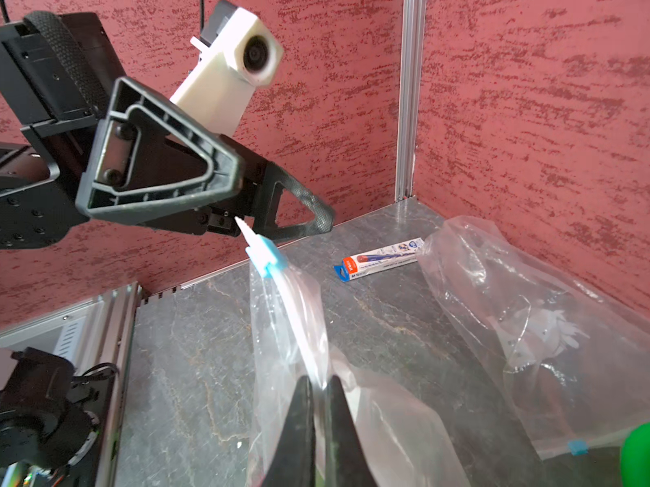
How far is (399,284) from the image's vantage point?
0.54 meters

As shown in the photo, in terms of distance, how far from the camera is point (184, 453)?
1.188ft

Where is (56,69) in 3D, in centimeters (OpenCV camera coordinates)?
(-17.1, -10.3, 16.9)

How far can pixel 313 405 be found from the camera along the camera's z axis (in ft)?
0.28

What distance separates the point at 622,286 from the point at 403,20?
1.964 feet

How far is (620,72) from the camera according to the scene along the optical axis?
33.3cm

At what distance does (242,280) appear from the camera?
1.951 ft

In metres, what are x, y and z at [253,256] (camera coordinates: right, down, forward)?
(-0.032, 0.005, 0.123)

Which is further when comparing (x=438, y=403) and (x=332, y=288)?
(x=332, y=288)

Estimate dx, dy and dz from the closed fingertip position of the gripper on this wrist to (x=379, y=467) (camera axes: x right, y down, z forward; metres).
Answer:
(0.051, 0.143, 0.159)

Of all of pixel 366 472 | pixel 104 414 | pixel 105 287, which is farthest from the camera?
pixel 105 287

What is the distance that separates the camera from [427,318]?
472 millimetres

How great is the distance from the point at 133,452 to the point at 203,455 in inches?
3.94

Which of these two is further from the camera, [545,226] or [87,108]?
[545,226]

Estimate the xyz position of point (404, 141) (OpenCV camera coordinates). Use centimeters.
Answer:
(21.0, -25.1, 71.8)

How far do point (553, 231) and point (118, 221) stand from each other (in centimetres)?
60.0

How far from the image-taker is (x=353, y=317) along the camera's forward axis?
0.49 metres

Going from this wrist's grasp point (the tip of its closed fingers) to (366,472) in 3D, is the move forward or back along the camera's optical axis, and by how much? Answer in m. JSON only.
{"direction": "back", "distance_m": 0.037}

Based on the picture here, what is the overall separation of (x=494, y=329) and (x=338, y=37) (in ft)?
1.84

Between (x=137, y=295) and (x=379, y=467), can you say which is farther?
(x=137, y=295)

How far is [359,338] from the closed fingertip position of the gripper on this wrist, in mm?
379

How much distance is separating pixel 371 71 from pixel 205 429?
0.70 meters

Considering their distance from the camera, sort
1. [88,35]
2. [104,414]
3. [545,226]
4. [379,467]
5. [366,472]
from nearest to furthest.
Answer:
[366,472] < [88,35] < [379,467] < [104,414] < [545,226]

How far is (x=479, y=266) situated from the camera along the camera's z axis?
416 mm

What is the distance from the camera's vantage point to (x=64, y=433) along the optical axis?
33.4 centimetres

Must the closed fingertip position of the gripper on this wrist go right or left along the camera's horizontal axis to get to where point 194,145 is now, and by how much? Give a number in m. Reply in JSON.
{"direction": "left", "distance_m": 0.058}

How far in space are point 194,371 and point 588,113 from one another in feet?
2.24
